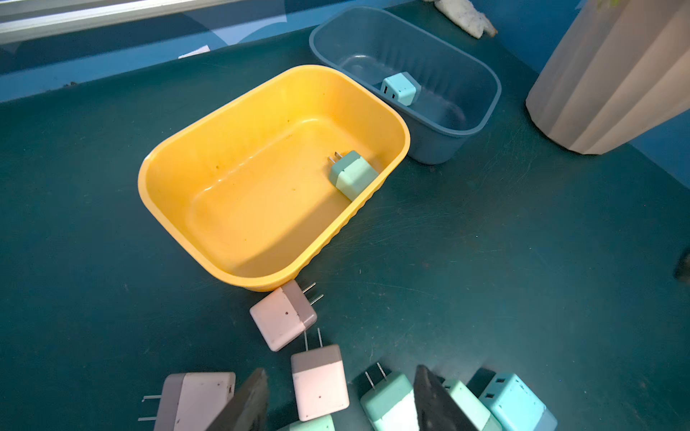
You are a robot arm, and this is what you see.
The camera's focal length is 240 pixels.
**Question:** Assuming x increases rightward, does the yellow bin near (x=238, y=190) have a larger x-coordinate than the image's centre pixel?
**Answer:** no

**Question:** Bucketing x into two bins where bin 0 is the right half, which does the part of the yellow bin near (x=238, y=190) fall in, column 0 or column 1?
**Answer:** column 1

